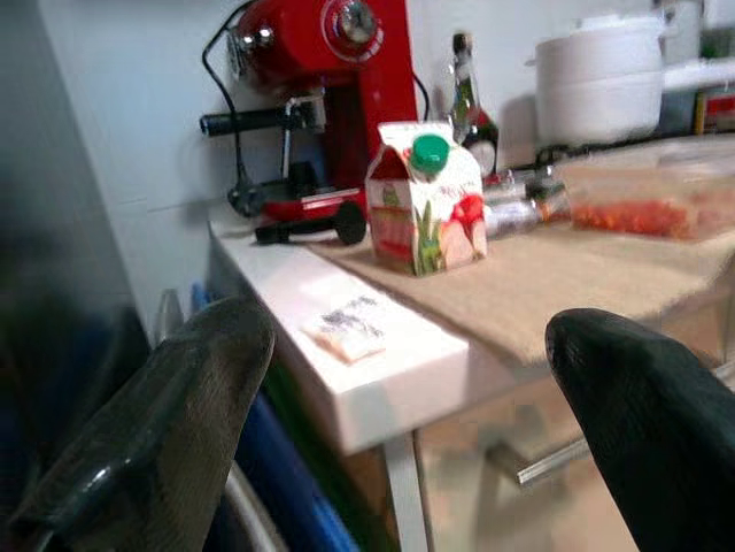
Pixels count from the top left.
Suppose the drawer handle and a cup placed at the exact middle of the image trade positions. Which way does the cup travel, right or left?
right
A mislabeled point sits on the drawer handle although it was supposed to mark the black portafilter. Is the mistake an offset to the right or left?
right
